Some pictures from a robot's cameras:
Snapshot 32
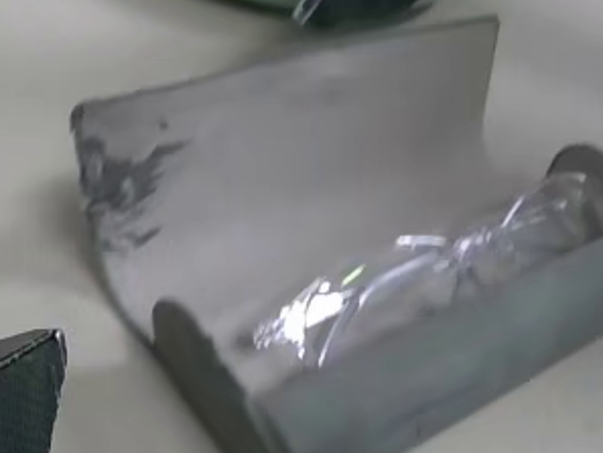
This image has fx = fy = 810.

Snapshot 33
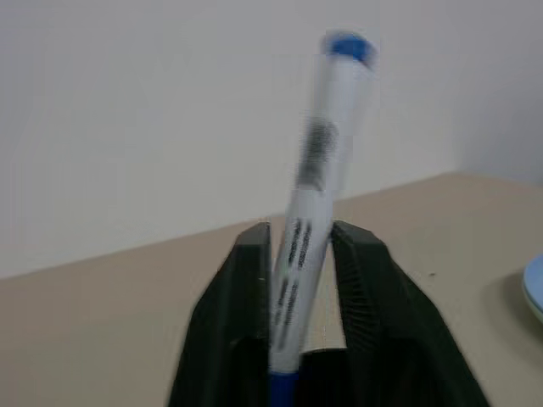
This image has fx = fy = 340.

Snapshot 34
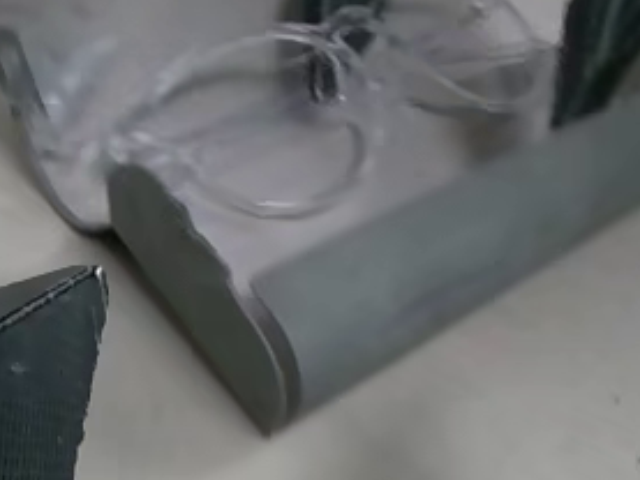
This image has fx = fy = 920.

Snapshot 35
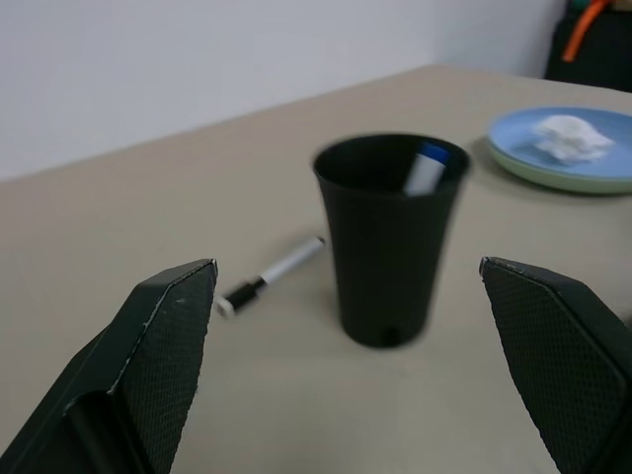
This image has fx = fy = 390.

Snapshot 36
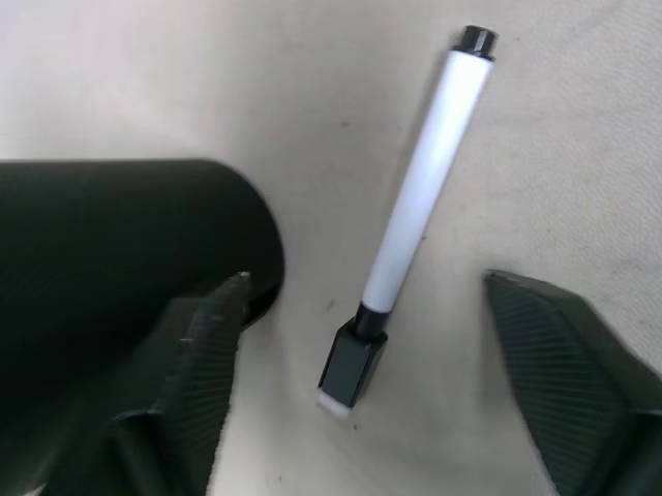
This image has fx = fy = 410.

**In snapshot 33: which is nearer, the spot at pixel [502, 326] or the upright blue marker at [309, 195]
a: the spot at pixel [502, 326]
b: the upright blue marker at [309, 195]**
b

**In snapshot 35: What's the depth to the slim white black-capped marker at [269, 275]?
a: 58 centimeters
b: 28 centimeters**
b

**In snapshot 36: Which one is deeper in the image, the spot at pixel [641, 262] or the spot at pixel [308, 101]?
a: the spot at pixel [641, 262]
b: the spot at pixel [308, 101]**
b

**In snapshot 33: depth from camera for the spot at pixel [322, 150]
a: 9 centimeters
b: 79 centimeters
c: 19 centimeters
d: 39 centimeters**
a

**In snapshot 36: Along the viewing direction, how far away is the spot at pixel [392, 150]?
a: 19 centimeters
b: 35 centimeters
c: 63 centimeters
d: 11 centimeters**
d

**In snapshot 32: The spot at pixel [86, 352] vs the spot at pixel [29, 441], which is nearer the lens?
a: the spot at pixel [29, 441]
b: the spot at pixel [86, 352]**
a

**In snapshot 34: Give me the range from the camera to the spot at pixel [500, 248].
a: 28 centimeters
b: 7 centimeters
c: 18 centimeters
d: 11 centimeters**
c

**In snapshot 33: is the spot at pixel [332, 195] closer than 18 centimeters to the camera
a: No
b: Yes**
b

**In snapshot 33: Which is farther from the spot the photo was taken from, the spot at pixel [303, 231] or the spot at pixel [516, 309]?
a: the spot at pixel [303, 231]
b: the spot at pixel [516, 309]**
b

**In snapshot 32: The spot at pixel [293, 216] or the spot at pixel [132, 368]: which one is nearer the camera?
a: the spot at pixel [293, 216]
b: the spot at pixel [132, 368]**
b

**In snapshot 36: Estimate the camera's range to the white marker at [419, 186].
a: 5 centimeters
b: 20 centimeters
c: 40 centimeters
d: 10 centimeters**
d

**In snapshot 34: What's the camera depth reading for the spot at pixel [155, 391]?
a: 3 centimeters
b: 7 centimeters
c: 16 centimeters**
c

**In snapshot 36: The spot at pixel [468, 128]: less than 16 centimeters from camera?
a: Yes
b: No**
a

